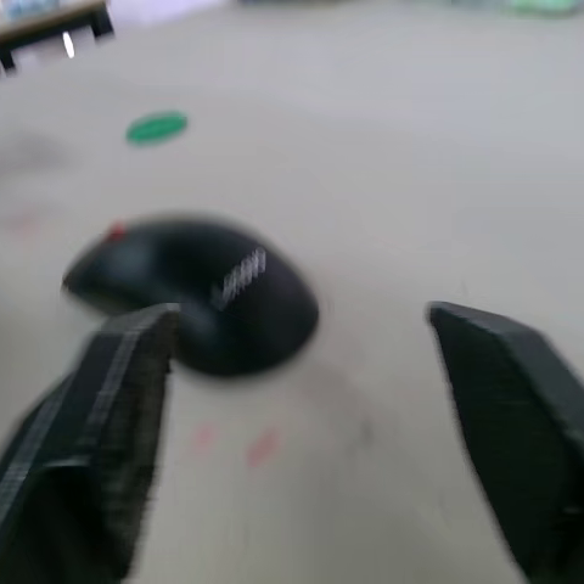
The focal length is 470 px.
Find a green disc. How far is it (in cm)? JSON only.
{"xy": [152, 128], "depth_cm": 38.1}
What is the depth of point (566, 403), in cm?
6.2
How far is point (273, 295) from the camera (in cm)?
16.6
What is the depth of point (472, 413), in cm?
8.1
